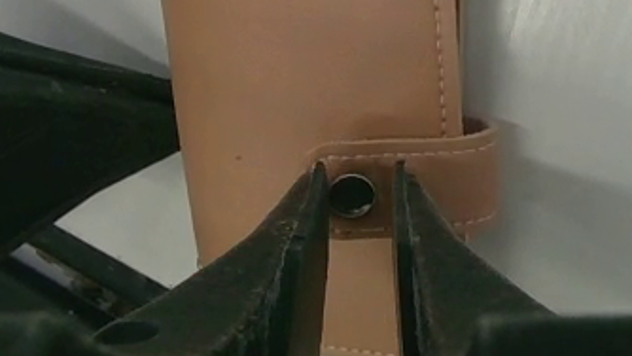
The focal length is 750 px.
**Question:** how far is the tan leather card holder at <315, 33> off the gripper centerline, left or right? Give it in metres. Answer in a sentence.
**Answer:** I'd say 0.010 m to the left.

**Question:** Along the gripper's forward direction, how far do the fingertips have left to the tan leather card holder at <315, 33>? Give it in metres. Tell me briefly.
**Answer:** Roughly 0.031 m.

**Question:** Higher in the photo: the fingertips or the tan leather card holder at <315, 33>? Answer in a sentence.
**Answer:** The tan leather card holder at <315, 33> is higher in the photo.

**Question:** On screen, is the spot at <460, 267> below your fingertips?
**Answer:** Yes.

